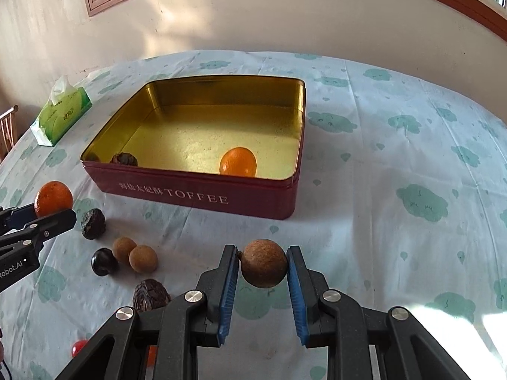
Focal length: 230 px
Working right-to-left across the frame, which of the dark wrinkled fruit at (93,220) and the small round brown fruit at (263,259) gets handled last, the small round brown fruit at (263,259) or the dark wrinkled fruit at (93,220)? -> The dark wrinkled fruit.
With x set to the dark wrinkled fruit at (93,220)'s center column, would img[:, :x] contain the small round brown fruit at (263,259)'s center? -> No.
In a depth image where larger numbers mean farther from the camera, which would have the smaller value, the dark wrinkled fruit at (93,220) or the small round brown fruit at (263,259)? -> The small round brown fruit.
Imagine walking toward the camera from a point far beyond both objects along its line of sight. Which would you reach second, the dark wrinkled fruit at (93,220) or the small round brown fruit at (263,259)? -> The small round brown fruit.
